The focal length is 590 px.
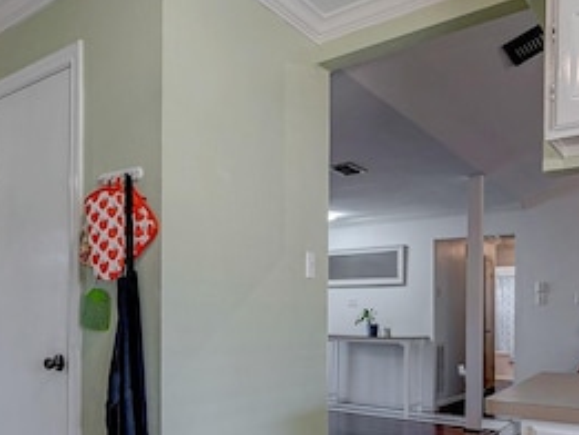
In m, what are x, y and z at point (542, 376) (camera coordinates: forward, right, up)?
(2.21, 0.84, -0.57)

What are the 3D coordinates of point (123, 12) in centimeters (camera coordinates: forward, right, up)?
(208, -59, 70)

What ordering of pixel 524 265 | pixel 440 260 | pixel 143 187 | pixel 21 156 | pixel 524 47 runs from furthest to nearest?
pixel 440 260 > pixel 524 265 > pixel 524 47 > pixel 21 156 > pixel 143 187

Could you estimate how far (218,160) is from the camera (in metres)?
2.15

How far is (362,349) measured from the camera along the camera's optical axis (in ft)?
23.3

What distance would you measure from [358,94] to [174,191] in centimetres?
200

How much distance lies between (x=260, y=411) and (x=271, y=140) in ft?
3.57

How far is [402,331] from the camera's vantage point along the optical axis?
25.5 ft

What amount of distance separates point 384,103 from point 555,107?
1824 mm

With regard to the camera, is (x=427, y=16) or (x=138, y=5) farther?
(x=427, y=16)

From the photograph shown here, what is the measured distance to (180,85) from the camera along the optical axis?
6.56ft

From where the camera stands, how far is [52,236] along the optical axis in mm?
2137

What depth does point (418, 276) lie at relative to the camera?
25.6 feet

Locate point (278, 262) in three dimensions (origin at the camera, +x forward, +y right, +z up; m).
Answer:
(2.47, -0.07, -0.20)

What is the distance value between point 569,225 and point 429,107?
3.12 m

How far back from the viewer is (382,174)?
18.6 feet

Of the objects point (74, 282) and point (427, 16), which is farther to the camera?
point (427, 16)

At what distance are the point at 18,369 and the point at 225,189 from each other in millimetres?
1115

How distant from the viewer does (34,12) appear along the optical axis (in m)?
2.37

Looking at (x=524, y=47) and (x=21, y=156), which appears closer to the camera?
(x=21, y=156)

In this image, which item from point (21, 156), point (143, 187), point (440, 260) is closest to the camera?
point (143, 187)

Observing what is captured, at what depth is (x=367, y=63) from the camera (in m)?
3.26

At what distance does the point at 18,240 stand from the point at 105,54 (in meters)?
0.81
